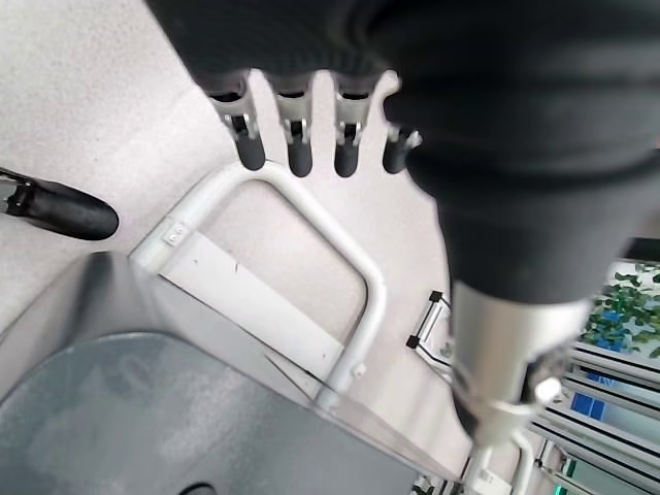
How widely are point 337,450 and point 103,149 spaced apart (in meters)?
0.536

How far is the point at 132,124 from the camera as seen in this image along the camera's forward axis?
50.7cm

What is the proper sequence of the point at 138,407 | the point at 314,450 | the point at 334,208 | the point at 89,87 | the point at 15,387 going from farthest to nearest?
the point at 334,208, the point at 89,87, the point at 314,450, the point at 138,407, the point at 15,387

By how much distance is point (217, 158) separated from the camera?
587mm

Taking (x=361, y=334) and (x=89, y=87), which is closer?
(x=89, y=87)

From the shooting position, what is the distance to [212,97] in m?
0.116

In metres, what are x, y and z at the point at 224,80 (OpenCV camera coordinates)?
(-0.034, -0.056, 0.097)

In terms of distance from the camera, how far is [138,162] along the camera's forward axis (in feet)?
1.689

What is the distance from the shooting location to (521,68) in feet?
0.143

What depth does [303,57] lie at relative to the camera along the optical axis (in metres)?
0.071

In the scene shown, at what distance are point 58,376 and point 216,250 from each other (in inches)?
18.92

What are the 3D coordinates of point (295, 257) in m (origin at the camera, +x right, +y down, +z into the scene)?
(-0.089, -0.019, 0.692)

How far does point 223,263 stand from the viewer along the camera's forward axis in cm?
59.3

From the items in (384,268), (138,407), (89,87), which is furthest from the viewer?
(384,268)

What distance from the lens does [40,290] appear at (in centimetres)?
45.8

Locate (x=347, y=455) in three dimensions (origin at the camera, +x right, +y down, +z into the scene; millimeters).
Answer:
(7, 128, 218)

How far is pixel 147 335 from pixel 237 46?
12.1cm

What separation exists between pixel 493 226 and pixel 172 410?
156 mm

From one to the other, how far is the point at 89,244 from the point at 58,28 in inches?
12.05

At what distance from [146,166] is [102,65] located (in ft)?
0.497

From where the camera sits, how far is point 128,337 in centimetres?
13.6

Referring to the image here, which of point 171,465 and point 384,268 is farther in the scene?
point 384,268

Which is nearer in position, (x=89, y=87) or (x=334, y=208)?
(x=89, y=87)
